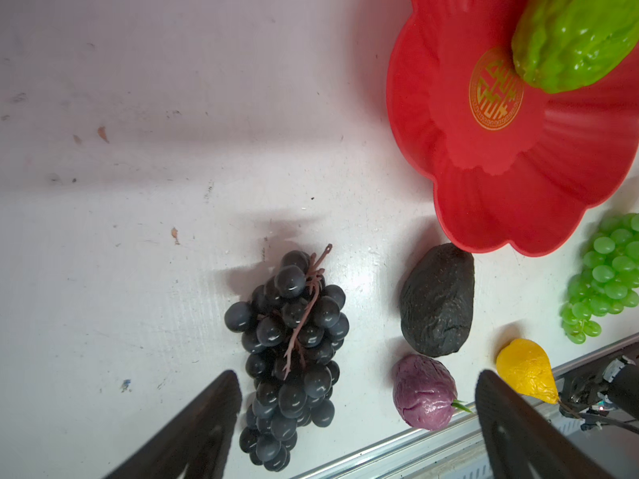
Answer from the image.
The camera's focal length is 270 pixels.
Prompt: In the camera's view, which way would the lime-green lumpy fruit at pixel x=574, y=37 need to slide to line up with the blackish plastic avocado: right or left?
Response: left

Prompt: To centre the gold emblem in a zoomed-in view, which direction should the image itself be dragged, left or right?
Response: left

Prompt: Scanning the picture left to right like English text, which would you reach first, the blackish plastic avocado or the lime-green lumpy fruit at pixel x=574, y=37?
Response: the blackish plastic avocado

Prompt: Would a leftward sideways sweep of the gripper, in the camera's view, be the direction that could clip the gold emblem?
Response: no

